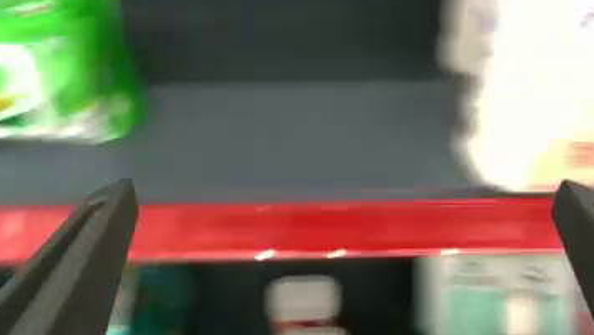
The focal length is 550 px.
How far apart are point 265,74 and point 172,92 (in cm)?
8.0

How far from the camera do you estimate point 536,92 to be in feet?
1.006

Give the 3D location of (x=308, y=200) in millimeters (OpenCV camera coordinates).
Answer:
(9, 23, 359)

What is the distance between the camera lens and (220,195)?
1.191ft

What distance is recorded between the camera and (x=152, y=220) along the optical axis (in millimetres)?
362

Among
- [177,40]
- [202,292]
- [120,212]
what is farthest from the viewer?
[202,292]

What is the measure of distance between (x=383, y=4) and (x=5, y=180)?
392 mm

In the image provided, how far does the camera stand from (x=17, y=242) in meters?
0.370

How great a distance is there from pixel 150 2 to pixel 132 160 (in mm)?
254

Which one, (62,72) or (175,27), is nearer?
(62,72)

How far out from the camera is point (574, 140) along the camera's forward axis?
0.329 meters

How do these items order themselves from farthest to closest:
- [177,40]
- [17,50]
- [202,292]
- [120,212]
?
[202,292] > [177,40] > [17,50] > [120,212]

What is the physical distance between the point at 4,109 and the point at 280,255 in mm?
215

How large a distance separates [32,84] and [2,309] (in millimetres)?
317

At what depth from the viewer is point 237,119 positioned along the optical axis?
430 millimetres

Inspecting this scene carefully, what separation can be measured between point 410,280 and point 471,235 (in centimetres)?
43.5

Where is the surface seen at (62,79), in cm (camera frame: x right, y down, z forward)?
(-15.3, -5.7, 36.9)

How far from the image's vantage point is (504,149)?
0.335 metres

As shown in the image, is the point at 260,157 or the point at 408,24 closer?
the point at 260,157

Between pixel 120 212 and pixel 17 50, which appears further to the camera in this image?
pixel 17 50

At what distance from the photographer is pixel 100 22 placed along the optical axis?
37.1 cm

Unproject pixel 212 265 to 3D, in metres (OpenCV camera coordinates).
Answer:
(-0.122, 0.146, 0.795)

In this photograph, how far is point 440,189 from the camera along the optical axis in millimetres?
361
